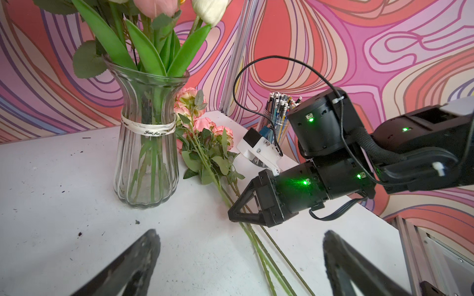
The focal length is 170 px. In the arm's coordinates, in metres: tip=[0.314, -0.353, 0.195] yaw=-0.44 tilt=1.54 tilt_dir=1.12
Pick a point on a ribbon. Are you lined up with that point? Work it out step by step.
Ribbon: pixel (147, 128)
Where the gripper would land if lowered straight down: below the picture
Error right in the picture ≈ -0.116 m
Error up in the picture ≈ 0.145 m
Picture right, in the arm's axes = (cos(yaw), sin(yaw)) = (cos(-0.44), sin(-0.44)) = (0.905, -0.426)
Picture up, in the arm's axes = (-sin(yaw), cos(yaw)) = (0.426, 0.905)
Move = error right × picture right + error up × picture up = -0.116 × (0.905, -0.426) + 0.145 × (0.426, 0.905) = (-0.043, 0.181) m
New position = tip + move = (0.314, -0.353) + (-0.043, 0.181) = (0.271, -0.172) m
Distance to move = √((-0.043)² + 0.181²) = 0.186 m
Lined up (within 0.02 m)? 0.186 ≥ 0.02, so no
